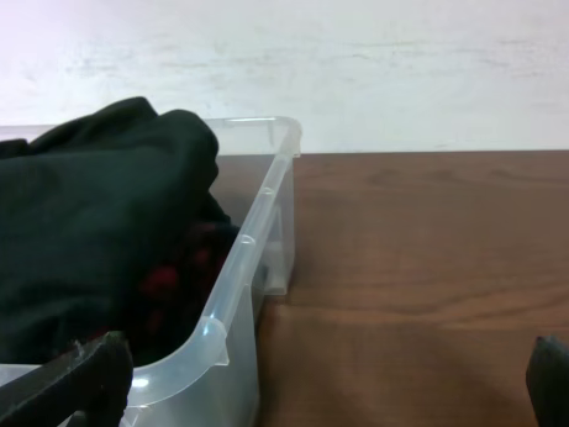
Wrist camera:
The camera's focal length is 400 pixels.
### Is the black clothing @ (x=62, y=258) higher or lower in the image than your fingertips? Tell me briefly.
In the image, the black clothing @ (x=62, y=258) appears higher than the fingertips.

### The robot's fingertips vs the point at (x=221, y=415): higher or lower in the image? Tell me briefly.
In the image, the robot's fingertips appear higher than the point at (x=221, y=415).

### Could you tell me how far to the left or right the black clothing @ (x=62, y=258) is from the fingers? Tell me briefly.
Best guess: 12.1 cm to the left.

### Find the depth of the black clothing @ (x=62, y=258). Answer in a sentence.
Its depth is about 17.9 cm.

